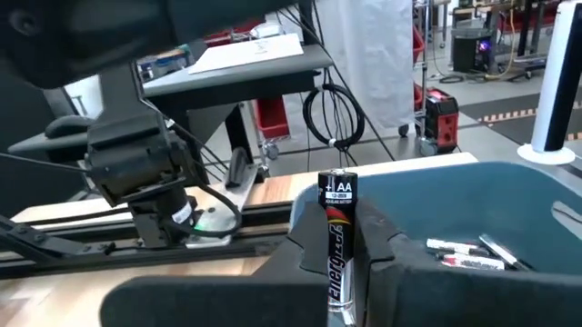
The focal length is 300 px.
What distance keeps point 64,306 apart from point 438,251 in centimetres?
38.0

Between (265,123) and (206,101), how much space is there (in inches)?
54.36

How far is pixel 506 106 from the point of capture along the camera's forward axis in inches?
111.21

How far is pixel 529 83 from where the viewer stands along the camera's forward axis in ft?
10.96

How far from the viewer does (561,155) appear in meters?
1.88

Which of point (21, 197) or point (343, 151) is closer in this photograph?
point (343, 151)

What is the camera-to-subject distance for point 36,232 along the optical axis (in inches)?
13.56

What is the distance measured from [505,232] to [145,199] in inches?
13.79

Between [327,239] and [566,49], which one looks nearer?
[327,239]

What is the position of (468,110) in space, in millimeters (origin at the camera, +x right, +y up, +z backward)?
(1739, 553, -2925)

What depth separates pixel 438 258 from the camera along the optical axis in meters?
0.26

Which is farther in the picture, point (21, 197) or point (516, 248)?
point (21, 197)

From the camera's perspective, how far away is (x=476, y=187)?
10.57 inches

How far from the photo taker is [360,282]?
0.07 metres

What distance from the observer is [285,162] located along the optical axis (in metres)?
2.33

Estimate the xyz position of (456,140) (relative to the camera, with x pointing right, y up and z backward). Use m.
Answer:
(1.174, 0.184, -2.136)

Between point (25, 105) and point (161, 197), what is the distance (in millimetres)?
2583
